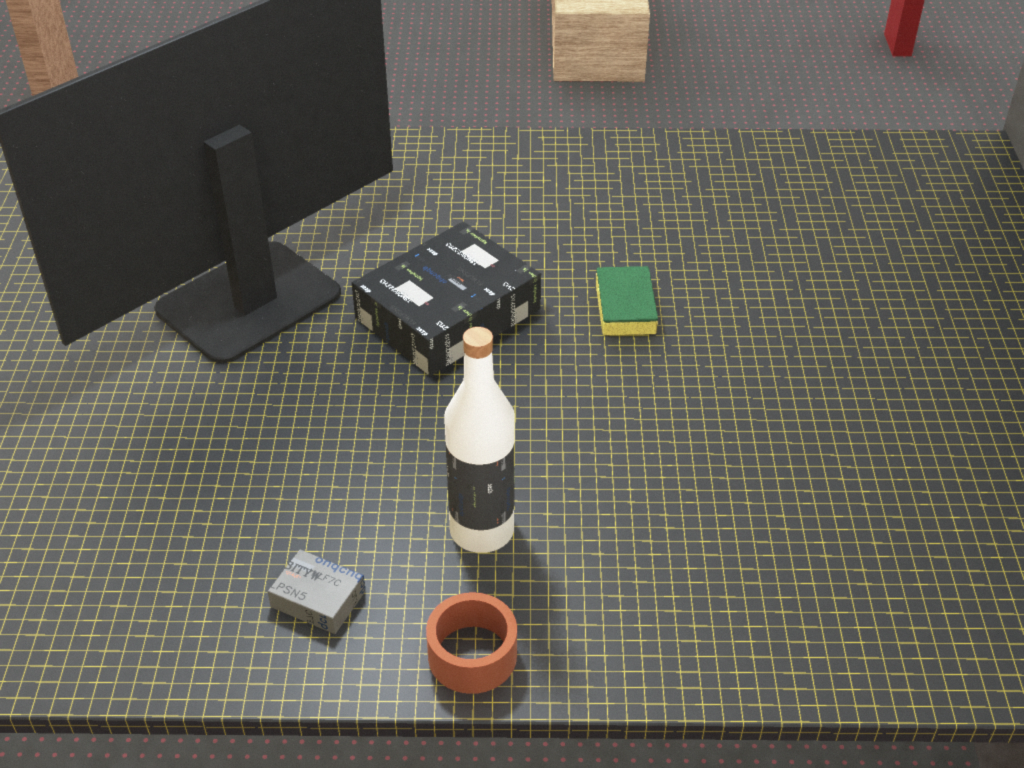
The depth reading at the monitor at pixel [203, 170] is 5.6 ft.
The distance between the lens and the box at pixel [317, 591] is 4.9 ft.
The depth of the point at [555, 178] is 6.9 ft.
